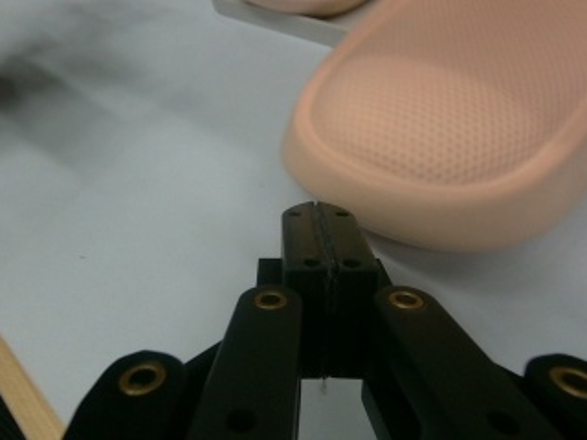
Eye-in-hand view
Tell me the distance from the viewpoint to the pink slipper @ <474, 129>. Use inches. 3.6 in
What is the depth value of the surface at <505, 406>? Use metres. 0.049 m
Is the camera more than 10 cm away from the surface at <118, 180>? Yes
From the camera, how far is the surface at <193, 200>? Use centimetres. 16.7 cm
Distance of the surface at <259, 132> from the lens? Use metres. 0.183 m
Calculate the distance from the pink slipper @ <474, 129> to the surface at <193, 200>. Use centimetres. 11.3 cm
